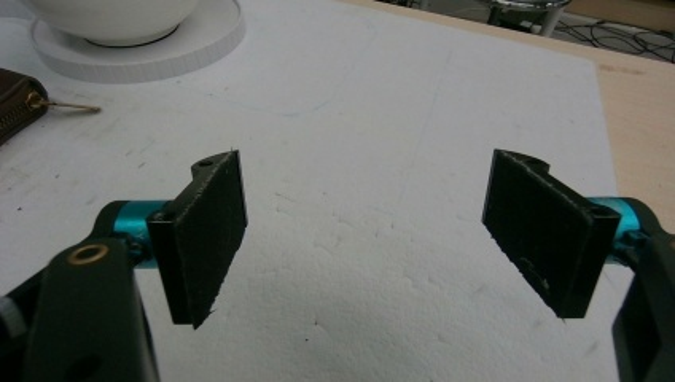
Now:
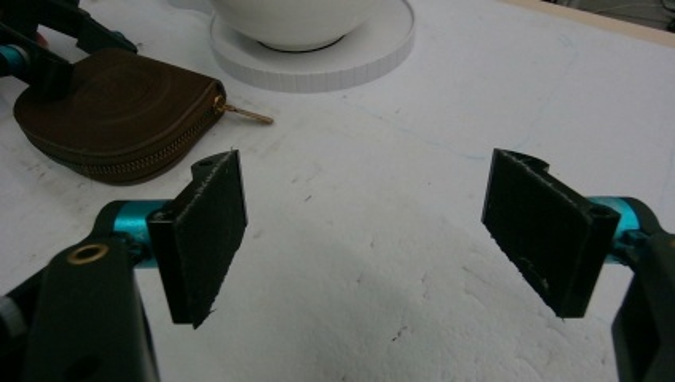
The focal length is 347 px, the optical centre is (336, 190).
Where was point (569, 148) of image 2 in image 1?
[365, 99]
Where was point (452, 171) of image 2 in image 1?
[272, 126]
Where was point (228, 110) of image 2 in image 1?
[52, 105]
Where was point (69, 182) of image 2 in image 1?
out of view
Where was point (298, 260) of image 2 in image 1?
hidden
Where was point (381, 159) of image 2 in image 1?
[210, 126]
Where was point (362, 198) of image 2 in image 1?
[192, 157]
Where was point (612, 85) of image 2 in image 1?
[399, 52]
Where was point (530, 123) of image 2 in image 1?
[337, 85]
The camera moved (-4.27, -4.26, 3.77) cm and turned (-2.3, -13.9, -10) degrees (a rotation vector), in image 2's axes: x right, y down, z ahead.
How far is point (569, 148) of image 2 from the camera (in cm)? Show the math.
Match in image 1: (365, 99)
Lens distortion: small
Corrected for the turn = (365, 99) rotated by (2.3, 13.9, 10) degrees = (472, 93)
Shift in x = 472 − 569 = -97 px
Pixels from centre = 472 − 336 = 136 px
Depth = (focal length × move right − pixels from centre × move ahead) ÷ shift = (347 × (-4.27) − 136 × 3.77) ÷ (-97) = (-1481.69 − 512.72) ÷ (-97) = -1994.41 ÷ (-97) = 20.6 cm
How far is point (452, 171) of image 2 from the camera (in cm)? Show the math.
Match in image 1: (272, 126)
Lens distortion: small
Corrected for the turn = (272, 126) rotated by (2.3, 13.9, 10) degrees = (370, 109)
Shift in x = 370 − 452 = -82 px
Pixels from centre = 370 − 336 = 34 px
Depth = (focal length × move right − pixels from centre × move ahead) ÷ shift = (347 × (-4.27) − 34 × 3.77) ÷ (-82) = (-1481.69 − 128.18) ÷ (-82) = -1609.87 ÷ (-82) = 19.6 cm
